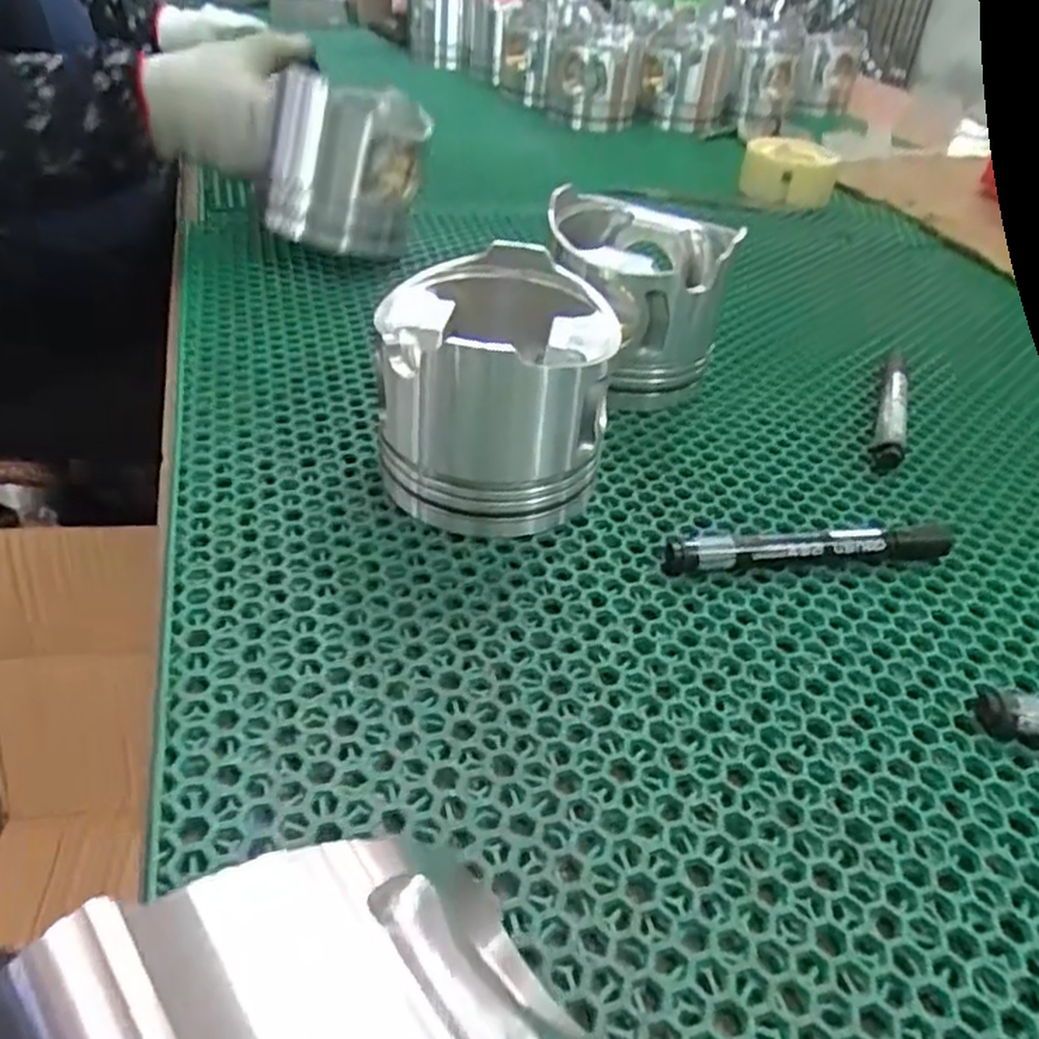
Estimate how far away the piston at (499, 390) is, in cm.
37.9
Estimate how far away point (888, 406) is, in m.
0.486
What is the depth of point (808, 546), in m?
0.367
